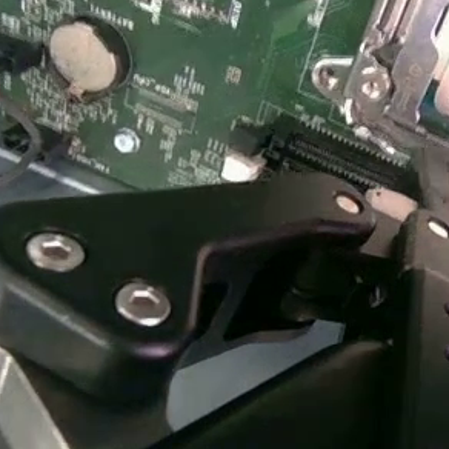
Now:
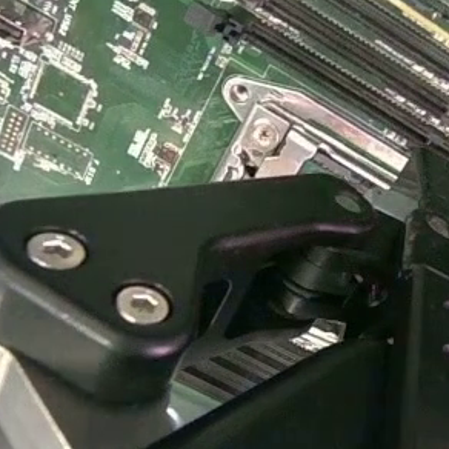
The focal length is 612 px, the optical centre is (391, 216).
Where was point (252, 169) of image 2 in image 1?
out of view
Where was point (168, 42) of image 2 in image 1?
out of view
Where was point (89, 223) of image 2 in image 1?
on the gripper
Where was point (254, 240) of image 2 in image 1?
on the gripper
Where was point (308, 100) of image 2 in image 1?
out of view
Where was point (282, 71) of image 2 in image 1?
out of view
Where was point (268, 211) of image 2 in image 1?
on the gripper
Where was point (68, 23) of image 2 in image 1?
out of view
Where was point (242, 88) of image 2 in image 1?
out of view
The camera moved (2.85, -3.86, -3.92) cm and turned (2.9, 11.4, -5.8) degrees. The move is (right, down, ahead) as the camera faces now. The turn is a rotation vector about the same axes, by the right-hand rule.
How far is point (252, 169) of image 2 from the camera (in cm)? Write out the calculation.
In image 1: out of view, so can't triangulate
Estimated depth ≈ 18.8 cm
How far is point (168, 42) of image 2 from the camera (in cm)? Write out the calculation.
In image 1: out of view, so can't triangulate
Estimated depth ≈ 17.3 cm
